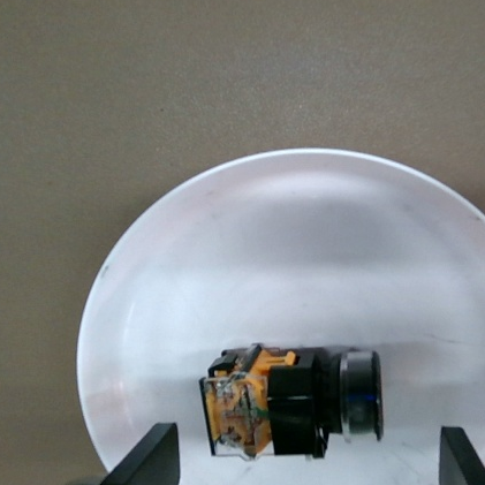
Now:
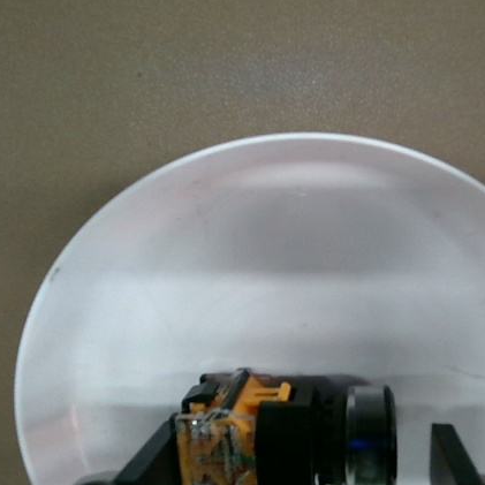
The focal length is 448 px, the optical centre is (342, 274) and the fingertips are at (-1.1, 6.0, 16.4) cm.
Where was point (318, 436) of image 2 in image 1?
[318, 392]
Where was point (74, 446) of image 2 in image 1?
[123, 414]
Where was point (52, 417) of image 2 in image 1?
[106, 391]
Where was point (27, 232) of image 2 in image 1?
[78, 241]
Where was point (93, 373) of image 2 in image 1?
[136, 354]
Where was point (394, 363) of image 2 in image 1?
[381, 333]
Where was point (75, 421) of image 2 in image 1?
[123, 393]
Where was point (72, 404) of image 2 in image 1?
[120, 380]
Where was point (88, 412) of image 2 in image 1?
[133, 386]
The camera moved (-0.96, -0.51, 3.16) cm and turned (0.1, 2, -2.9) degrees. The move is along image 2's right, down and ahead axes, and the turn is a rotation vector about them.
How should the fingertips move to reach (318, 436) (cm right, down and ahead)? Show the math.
In image 1: (318, 392)
Lens distortion: small
Corrected for the turn = (318, 392) rotated by (-0.1, -2, 2.9) degrees = (296, 391)
Parallax in y = 391 - 436 = -45 px
Pixels from centre = 391 - 274 = 117 px
Depth = (focal length × move down - pixels from centre × move ahead) / parallax = (448 × (-0.51) - 117 × 3.16) / (-45) = (-228.48 - 369.72) / (-45) = -598.2 / (-45) = 13.3 cm
Right of the camera = (x - centre x) × depth / focal length = (318 - 342) × 13.3 / 448 = -0.7 cm
Down from the camera = (y - centre y) × depth / focal length = (436 - 274) × 13.3 / 448 = 4.8 cm
From the fingertips = (right, down, depth) - fingertips = (-0.7, 4.8, 13.3) - (-1.1, 6.0, 16.4) = (0.4, -1.2, -3.1) cm
Would closing now pinch that exact spot? maybe
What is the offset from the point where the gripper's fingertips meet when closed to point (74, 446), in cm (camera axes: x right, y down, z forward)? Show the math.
In image 1: (123, 414)
Lens distortion: small
Corrected for the turn = (123, 414) rotated by (-0.1, -2, 2.9) degrees = (96, 406)
Parallax in y = 406 - 446 = -40 px
Pixels from centre = 406 - 274 = 132 px
Depth = (focal length × move down - pixels from centre × move ahead) / parallax = (448 × (-0.51) - 132 × 3.16) / (-40) = (-228.48 - 417.12) / (-40) = -645.6 / (-40) = 16.1 cm
Right of the camera ≈ -9.8 cm
Down from the camera ≈ 6.3 cm
From the fingertips = (right, down, depth) - fingertips = (-9.8, 6.3, 16.1) - (-1.1, 6.0, 16.4) = (-8.7, 0.3, -0.3) cm
Would closing now pinch that exact spot? no
